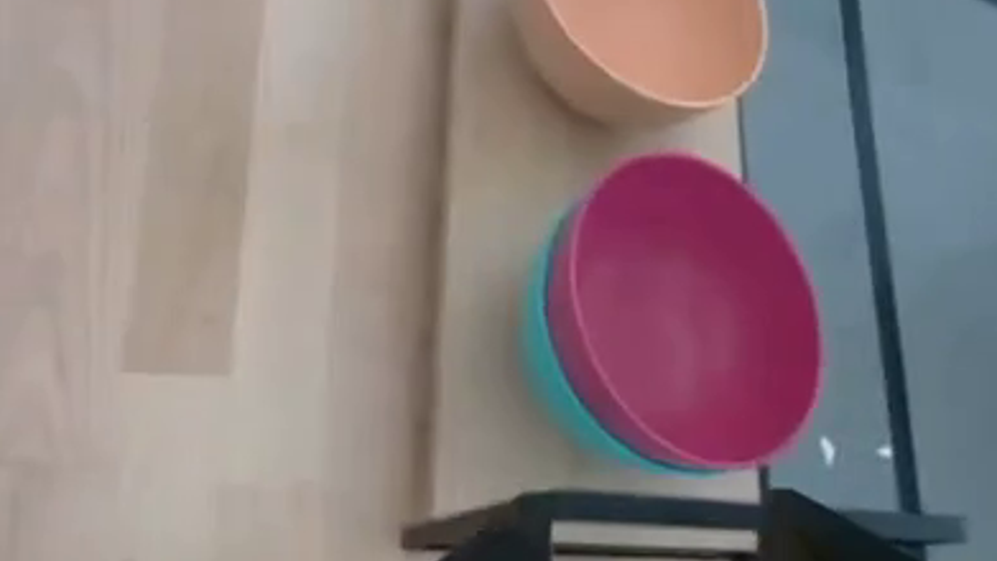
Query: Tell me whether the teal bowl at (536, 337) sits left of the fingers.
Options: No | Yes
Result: Yes
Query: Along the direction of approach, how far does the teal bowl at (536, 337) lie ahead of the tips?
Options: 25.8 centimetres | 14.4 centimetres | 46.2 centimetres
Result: 25.8 centimetres
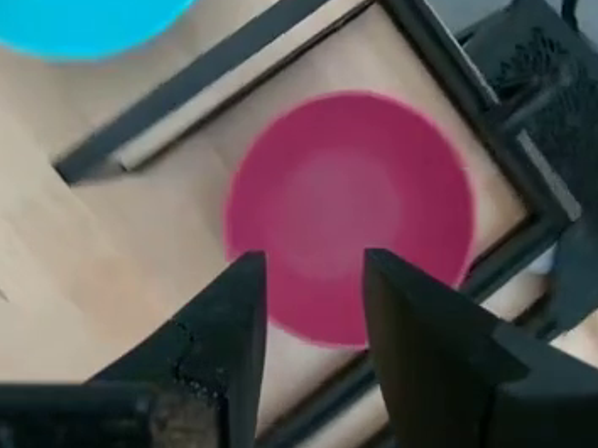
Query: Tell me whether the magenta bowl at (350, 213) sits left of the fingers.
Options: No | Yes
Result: No
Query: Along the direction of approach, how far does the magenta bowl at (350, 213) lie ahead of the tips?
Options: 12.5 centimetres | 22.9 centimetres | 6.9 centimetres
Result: 22.9 centimetres
